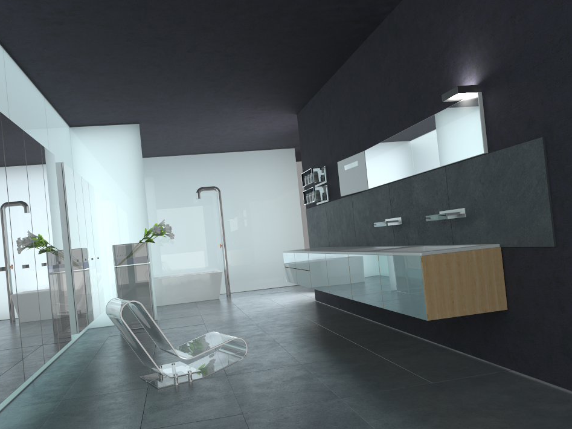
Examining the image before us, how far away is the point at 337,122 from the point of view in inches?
334

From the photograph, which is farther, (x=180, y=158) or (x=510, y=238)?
(x=180, y=158)

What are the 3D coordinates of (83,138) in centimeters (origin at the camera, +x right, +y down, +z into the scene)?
(-380, -142, 1005)

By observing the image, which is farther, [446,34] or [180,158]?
[180,158]

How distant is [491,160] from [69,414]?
418 centimetres

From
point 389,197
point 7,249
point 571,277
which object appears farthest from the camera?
point 389,197

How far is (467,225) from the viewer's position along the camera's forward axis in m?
5.00

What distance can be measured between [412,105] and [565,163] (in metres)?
2.41

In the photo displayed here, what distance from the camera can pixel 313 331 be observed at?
7.33 meters

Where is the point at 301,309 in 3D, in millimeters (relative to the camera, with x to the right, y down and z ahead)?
(273, 1723, 9656)

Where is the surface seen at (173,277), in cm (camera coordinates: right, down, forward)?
(-271, 152, 1280)

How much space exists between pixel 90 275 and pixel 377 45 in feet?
17.6

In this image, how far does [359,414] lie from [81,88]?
248 inches

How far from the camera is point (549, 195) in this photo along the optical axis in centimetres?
391

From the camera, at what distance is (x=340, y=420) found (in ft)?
12.2

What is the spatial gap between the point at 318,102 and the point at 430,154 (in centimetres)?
417

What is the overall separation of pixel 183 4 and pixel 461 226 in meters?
3.55

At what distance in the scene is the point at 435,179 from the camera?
18.1ft

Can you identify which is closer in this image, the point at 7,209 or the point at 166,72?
the point at 7,209

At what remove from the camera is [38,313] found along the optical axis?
16.1 feet

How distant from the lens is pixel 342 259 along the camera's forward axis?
21.0ft

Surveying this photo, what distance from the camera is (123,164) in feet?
33.4

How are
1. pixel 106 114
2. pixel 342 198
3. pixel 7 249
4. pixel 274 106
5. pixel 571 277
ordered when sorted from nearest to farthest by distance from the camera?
pixel 571 277 < pixel 7 249 < pixel 342 198 < pixel 106 114 < pixel 274 106
